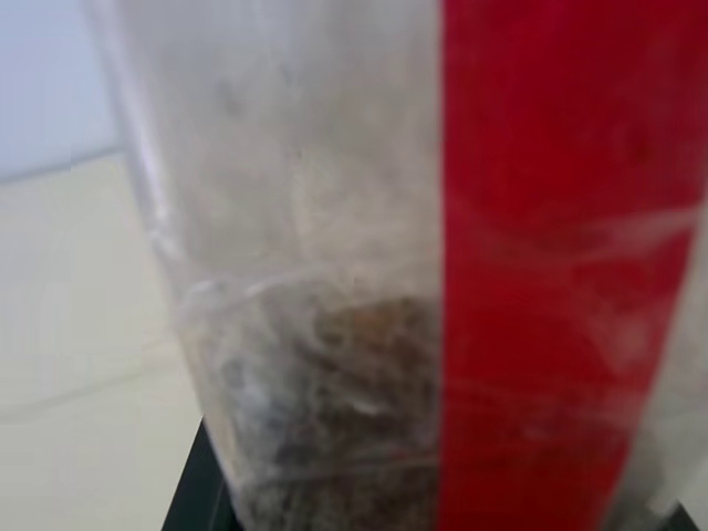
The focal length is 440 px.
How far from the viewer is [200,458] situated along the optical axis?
0.064 m

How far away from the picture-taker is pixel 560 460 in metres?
0.067

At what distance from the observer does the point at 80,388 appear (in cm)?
21.5

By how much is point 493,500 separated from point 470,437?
15 mm

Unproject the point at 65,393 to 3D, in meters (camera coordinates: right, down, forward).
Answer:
(-0.144, 0.063, 0.215)

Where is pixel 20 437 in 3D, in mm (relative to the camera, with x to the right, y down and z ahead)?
(-154, 79, 199)

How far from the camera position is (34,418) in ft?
0.678

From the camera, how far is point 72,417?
0.201 m

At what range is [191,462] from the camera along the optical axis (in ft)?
0.213

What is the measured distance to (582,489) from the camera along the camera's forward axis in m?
0.062

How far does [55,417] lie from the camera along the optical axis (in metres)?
0.204

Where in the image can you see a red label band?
(543, 277)
